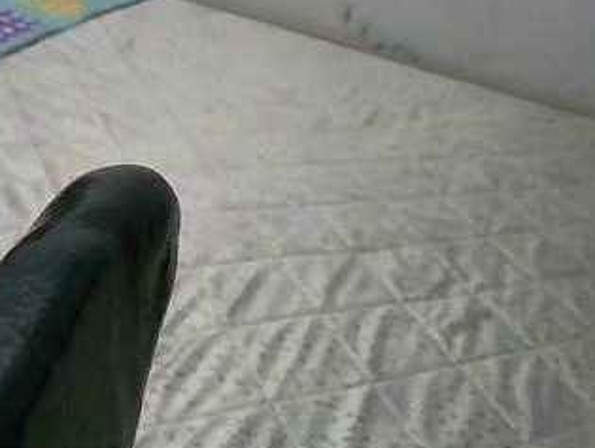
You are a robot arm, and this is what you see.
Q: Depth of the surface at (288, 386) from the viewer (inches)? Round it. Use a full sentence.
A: Relative to the camera, the surface at (288, 386) sits at a depth of 27 inches.
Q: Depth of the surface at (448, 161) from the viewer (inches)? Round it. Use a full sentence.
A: Relative to the camera, the surface at (448, 161) sits at a depth of 44 inches.
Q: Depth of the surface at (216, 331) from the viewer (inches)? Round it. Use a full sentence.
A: Relative to the camera, the surface at (216, 331) sits at a depth of 29 inches.
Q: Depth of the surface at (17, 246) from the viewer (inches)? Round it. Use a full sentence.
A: Relative to the camera, the surface at (17, 246) sits at a depth of 3 inches.
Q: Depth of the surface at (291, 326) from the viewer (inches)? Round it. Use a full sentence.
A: Relative to the camera, the surface at (291, 326) sits at a depth of 30 inches.
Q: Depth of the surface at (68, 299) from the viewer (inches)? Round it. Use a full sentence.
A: Relative to the camera, the surface at (68, 299) sits at a depth of 3 inches.
